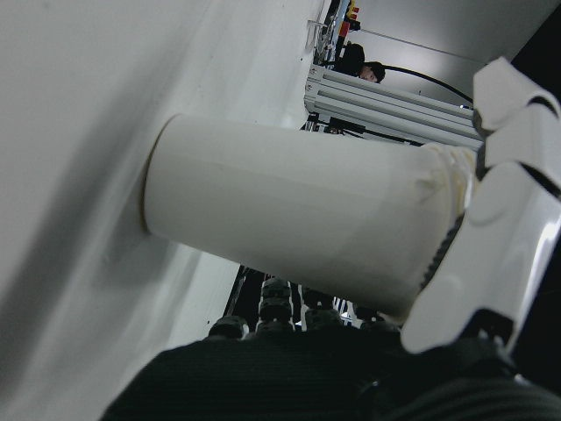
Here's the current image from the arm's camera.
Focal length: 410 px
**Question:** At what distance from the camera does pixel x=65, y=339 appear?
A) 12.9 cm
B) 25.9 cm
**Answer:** A

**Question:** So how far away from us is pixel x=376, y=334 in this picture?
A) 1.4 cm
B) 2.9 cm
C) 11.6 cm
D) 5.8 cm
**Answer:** C

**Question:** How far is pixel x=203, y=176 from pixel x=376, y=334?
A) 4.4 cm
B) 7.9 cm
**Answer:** B

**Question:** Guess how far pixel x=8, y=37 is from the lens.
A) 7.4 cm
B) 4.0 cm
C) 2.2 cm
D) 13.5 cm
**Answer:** A

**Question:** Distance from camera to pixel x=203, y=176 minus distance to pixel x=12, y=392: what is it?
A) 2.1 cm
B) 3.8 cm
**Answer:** B

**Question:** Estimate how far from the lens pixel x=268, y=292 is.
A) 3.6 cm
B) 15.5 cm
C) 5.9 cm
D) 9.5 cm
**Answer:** B

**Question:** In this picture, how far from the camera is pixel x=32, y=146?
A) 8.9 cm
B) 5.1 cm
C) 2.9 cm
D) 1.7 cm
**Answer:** A

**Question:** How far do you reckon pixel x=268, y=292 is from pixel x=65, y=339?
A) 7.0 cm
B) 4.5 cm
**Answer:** A

